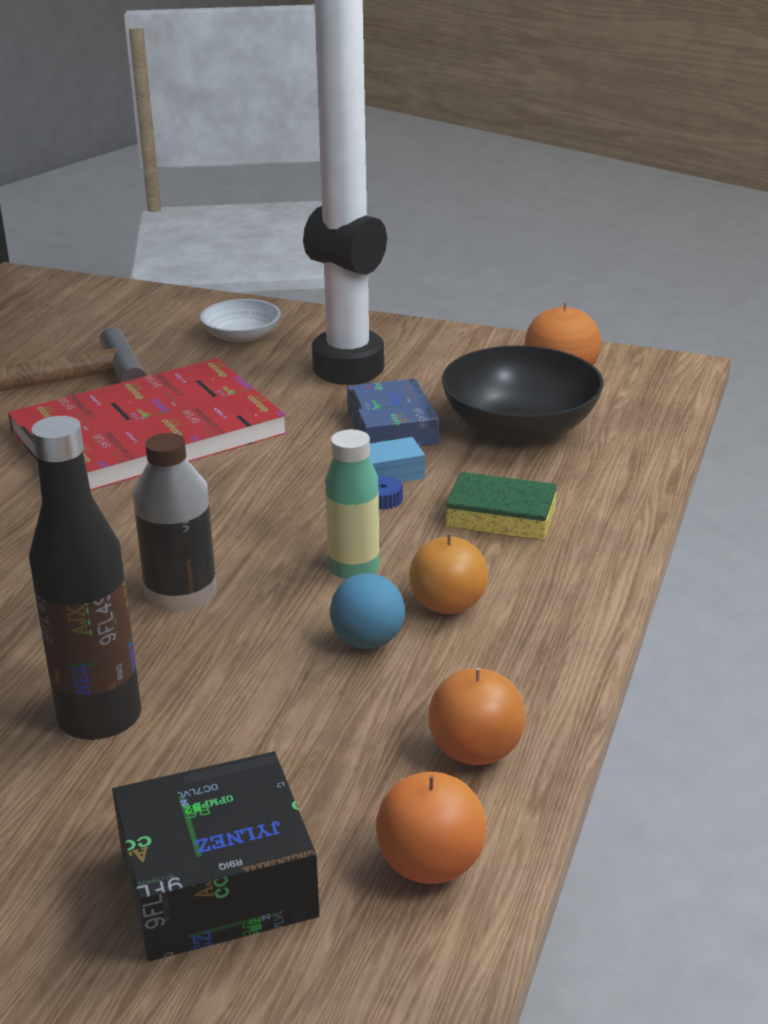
[request] What's the distance from my viewpoint to the block at x=398, y=459? Use feet.
[reply] 4.1 ft.
[request] What's the length of the vector from the point at x=371, y=319 to the point at x=166, y=579? Use feet.
[reply] 1.9 ft.
[request] What is the depth value of the bottle at x=173, y=528? Use feet.
[reply] 3.5 ft.
[request] What's the depth of the point at x=723, y=379 in this frame? Use feet.
[reply] 4.7 ft.
